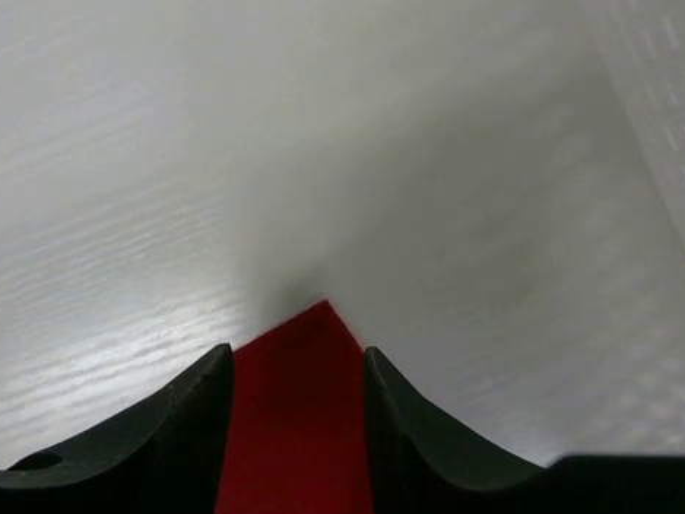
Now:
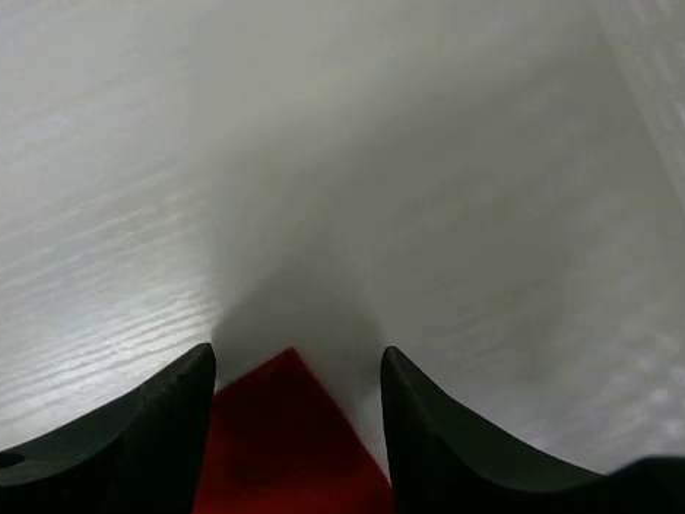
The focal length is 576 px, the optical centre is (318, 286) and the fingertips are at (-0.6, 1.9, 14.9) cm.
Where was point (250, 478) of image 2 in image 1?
[284, 413]
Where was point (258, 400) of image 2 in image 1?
[294, 345]
